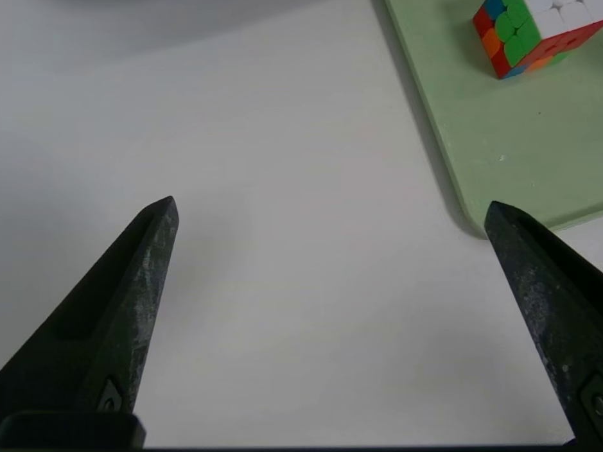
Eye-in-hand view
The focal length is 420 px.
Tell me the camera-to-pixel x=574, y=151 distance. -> Depth: 31.2 cm.
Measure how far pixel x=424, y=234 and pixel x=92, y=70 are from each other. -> roughly 27.7 cm
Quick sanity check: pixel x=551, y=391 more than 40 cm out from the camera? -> no
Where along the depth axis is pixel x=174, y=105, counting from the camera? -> Estimated at 30.9 cm.
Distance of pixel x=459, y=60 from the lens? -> Approximately 32.0 cm.
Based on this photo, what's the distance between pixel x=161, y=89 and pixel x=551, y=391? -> ~35.7 cm
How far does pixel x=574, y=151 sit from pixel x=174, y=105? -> 30.3 cm
